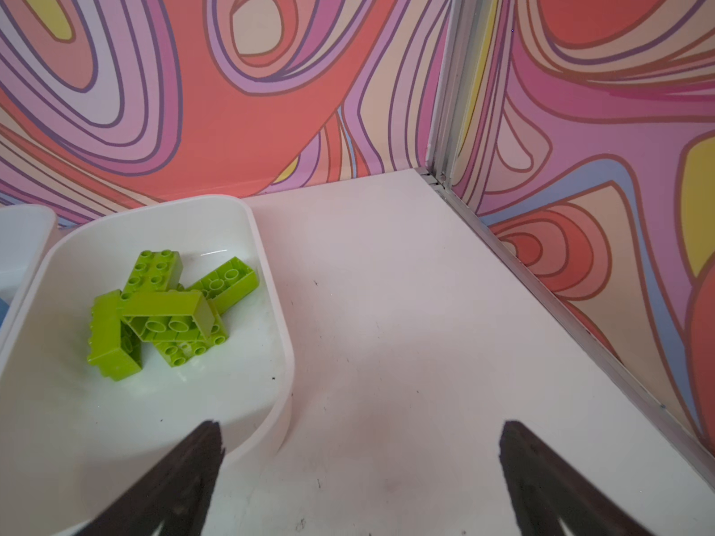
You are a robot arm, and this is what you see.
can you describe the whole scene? a white surface is bordered by panels covered in wavy pink, orange, purple and yellow patterns, which meet at a metal corner strip. on the left is a white bin with a small pile of lime green building bricks, and part of another white container shows at the edge. two dark gripper fingers poke in from the bottom, and the right side of the surface is mostly empty.
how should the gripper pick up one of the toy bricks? pinch it gently by opposite sides
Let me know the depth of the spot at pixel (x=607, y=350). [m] 0.312 meters.
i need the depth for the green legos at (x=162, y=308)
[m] 0.204 meters.
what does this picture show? a white bin holding a few bright green toy bricks sits on a white surface, with colorful swirly panels behind it.
